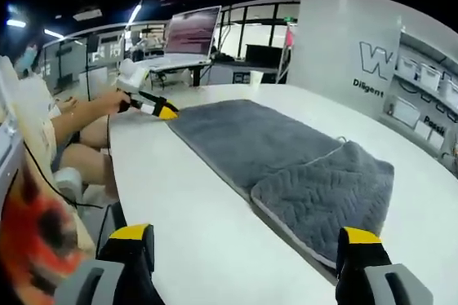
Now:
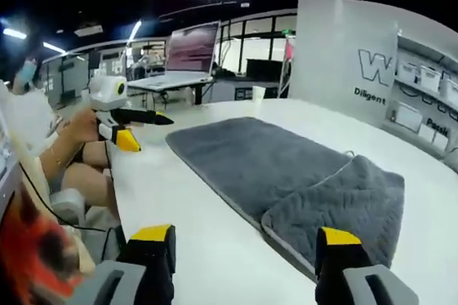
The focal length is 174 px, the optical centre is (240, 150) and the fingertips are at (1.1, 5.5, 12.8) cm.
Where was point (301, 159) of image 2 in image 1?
[294, 141]
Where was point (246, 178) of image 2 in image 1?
[239, 155]
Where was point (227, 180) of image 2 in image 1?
[220, 156]
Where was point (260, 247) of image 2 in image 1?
[249, 217]
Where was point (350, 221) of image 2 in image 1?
[337, 200]
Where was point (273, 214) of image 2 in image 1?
[262, 187]
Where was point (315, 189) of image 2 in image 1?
[304, 167]
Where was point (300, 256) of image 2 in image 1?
[285, 227]
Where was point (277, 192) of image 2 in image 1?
[268, 168]
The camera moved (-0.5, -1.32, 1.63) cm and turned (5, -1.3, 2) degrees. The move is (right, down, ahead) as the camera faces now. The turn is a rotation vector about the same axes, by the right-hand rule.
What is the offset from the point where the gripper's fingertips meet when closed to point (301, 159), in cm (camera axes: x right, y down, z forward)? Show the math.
Match in image 1: (294, 141)
Lens distortion: small
Without the rotation = (294, 141) rotated by (-5, 1.3, -2) degrees = (298, 154)
Parallax in y = 154 − 159 = -5 px, too small to triangulate
Estimated depth ≈ 36.3 cm
Right of the camera ≈ 13.4 cm
Down from the camera ≈ 1.9 cm
From the fingertips = (right, down, depth) − fingertips = (13.4, 1.9, 36.3) − (1.1, 5.5, 12.8) = (12.3, -3.6, 23.5) cm
Between the fingers? no
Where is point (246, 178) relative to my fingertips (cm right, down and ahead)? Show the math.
Match in image 1: (239, 155)
Lens distortion: small
Without the rotation = (239, 155) rotated by (-5, 1.3, -2) degrees = (243, 170)
Parallax in y = 170 − 178 = -8 px, too small to triangulate
Estimated depth ≈ 29.0 cm
Right of the camera = (x − centre x) × depth / focal length = (246 − 240) × 29.0 / 174 = 1.0 cm
Down from the camera = (y − centre y) × depth / focal length = (178 − 150) × 29.0 / 174 = 4.7 cm
From the fingertips = (right, down, depth) − fingertips = (1.0, 4.7, 29.0) − (1.1, 5.5, 12.8) = (-0.1, -0.8, 16.2) cm
Between the fingers? no
